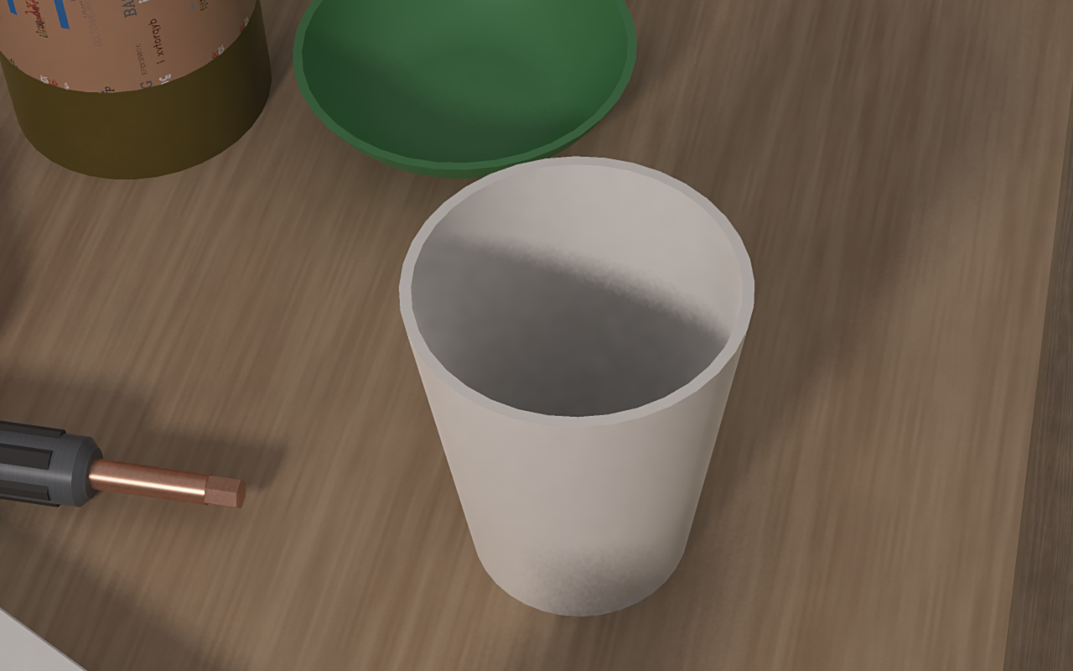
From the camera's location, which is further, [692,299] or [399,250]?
[399,250]

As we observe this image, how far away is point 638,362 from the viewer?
61.3 centimetres

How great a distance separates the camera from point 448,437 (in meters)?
0.56

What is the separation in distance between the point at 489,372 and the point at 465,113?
0.483 feet

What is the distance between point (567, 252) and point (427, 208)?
12.4 centimetres

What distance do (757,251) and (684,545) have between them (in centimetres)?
12.1

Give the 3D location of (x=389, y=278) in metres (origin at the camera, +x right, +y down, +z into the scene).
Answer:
(-0.047, -0.018, 0.687)

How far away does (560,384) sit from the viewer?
62.5cm

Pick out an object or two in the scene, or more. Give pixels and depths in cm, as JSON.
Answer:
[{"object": "bowl", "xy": [463, 77], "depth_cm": 73.8}]

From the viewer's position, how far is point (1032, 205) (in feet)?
2.30

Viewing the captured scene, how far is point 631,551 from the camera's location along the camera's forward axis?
57.8cm

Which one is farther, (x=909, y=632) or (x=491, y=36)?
(x=491, y=36)

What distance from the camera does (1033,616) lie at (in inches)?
65.74

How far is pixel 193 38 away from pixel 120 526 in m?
0.16

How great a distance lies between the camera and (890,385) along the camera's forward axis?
65.5 centimetres

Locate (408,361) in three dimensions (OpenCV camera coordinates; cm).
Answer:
(-3.9, 0.8, 66.5)

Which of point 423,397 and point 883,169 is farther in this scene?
point 883,169

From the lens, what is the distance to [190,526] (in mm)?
628
